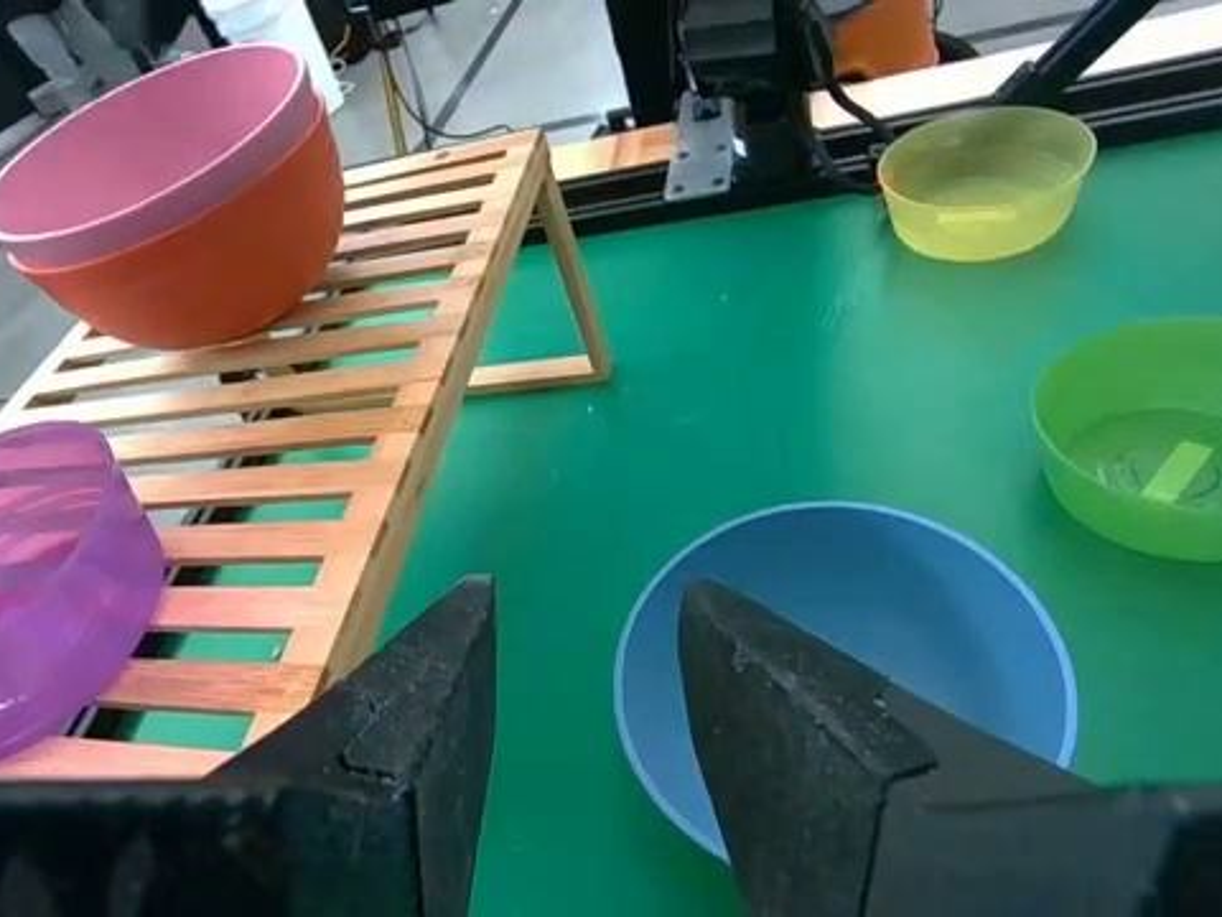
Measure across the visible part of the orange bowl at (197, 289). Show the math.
Actual span: about 12.2 cm
Opposite edges: (81, 319), (343, 192)
Apparent span = sqrt((343 - 81)^2 + (319 - 192)^2) = 291 px
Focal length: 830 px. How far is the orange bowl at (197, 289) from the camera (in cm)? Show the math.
Depth = focal length * actual span / apparent span = 830 * 12.2 / 291 = 34.8 cm
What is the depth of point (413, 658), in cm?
8.0
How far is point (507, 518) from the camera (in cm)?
49.5
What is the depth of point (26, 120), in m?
5.173
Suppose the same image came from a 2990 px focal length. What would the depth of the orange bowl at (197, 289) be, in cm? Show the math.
Depth = focal length * actual span / apparent span = 2990 * 12.2 / 291 = 125.4 cm
